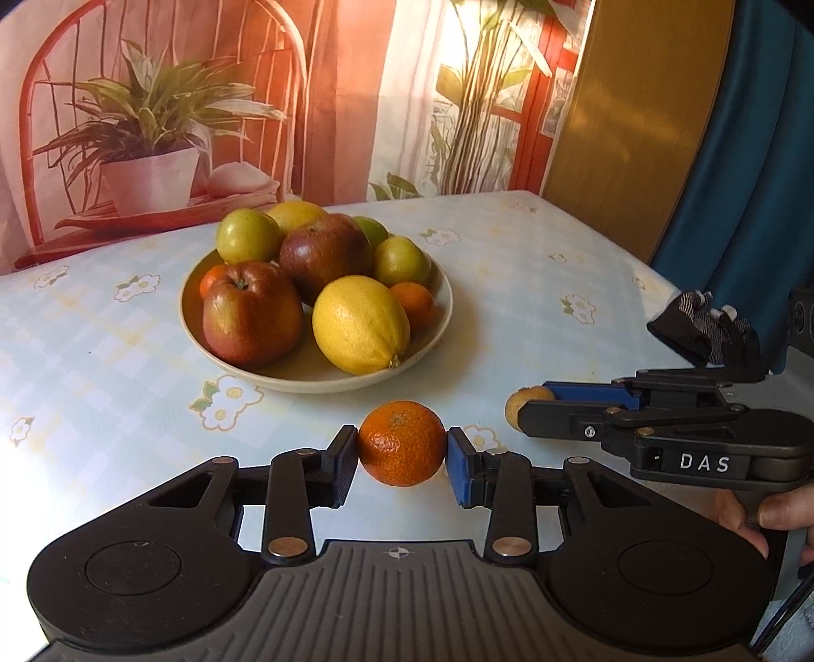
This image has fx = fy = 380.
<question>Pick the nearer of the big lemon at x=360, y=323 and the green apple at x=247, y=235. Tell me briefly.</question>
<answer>It looks like the big lemon is nearer.</answer>
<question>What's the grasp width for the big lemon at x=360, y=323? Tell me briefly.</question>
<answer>Around 5.2 centimeters, I'd say.</answer>
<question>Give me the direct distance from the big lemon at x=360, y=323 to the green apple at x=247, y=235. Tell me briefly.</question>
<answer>Close to 11.1 centimeters.</answer>
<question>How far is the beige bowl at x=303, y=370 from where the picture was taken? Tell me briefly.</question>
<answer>22.8 centimeters from the camera.</answer>
